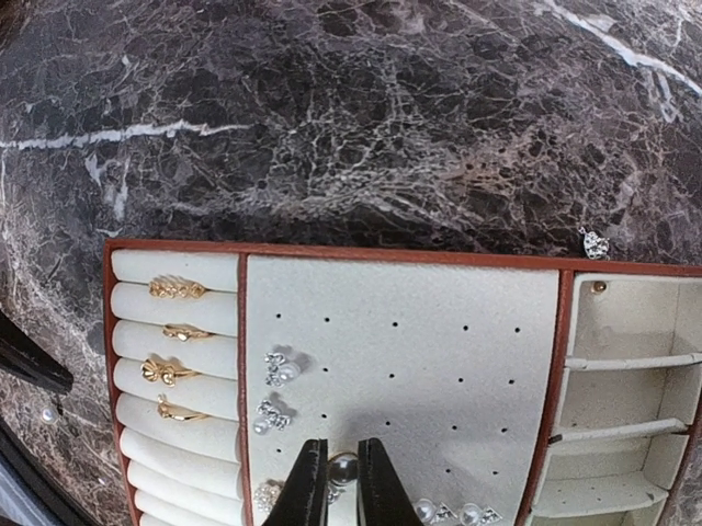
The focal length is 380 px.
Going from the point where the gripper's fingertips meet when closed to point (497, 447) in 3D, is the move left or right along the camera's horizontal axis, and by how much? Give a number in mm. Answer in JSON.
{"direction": "right", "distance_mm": 43}

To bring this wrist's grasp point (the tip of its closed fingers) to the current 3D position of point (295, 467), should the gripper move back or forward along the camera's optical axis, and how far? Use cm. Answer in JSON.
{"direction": "back", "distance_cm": 1.7}

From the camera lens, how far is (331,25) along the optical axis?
123 mm

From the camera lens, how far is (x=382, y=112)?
120mm

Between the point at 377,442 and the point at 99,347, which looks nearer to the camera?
the point at 377,442

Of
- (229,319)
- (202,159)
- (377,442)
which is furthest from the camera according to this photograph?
(202,159)

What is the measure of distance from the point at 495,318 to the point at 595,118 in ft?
0.27

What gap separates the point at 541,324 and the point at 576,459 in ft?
0.19

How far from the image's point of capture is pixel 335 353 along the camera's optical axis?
101 mm

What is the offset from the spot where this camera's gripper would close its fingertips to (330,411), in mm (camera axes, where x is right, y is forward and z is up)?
(-3, 7, 10)

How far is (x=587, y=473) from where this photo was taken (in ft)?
0.32

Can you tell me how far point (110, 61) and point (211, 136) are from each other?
89mm

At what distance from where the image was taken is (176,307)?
0.12 m

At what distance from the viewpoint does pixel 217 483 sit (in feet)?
0.36

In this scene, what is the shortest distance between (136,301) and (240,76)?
94mm

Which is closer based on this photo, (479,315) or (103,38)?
(479,315)

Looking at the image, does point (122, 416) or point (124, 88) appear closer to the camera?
point (122, 416)

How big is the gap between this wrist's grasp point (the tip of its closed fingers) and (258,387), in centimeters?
3.2

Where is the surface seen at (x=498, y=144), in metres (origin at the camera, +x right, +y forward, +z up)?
(0.052, 0.112, 0.039)

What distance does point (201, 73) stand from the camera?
0.14 m

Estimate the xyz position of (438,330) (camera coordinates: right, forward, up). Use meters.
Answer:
(0.025, 0.094, -0.017)

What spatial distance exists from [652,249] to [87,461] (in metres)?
0.28

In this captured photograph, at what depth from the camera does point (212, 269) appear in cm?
11.2

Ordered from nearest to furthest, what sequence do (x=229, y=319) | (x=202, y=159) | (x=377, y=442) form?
(x=377, y=442) → (x=229, y=319) → (x=202, y=159)

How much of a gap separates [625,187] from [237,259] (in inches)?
5.15

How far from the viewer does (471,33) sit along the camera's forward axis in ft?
0.37

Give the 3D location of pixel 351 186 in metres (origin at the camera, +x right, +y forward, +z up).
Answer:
(0.004, 0.123, 0.025)
